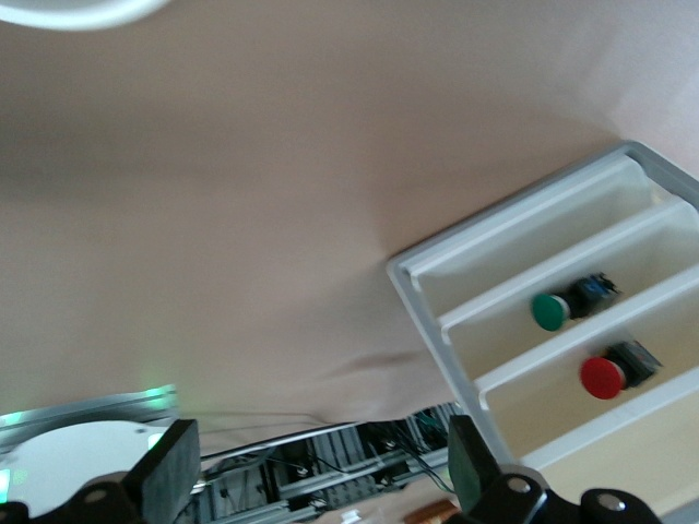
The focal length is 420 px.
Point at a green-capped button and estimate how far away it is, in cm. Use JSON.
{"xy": [548, 311], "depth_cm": 40.9}
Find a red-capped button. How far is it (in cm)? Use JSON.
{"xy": [603, 377], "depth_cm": 38.0}
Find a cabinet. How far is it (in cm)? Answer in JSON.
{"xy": [421, 296], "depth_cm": 42.2}
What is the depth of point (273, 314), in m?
0.446
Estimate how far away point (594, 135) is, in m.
0.405
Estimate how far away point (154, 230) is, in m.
0.319
